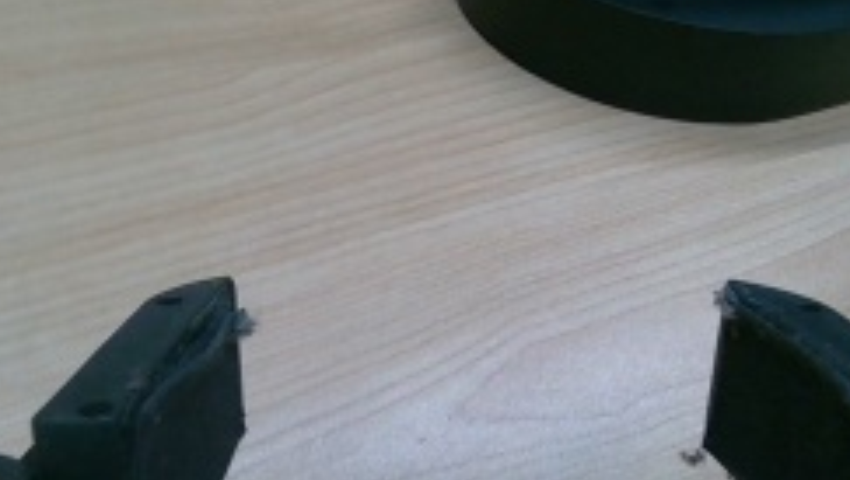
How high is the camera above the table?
13.9 cm
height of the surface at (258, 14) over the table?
0.0 cm
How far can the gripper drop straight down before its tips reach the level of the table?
4.8 cm
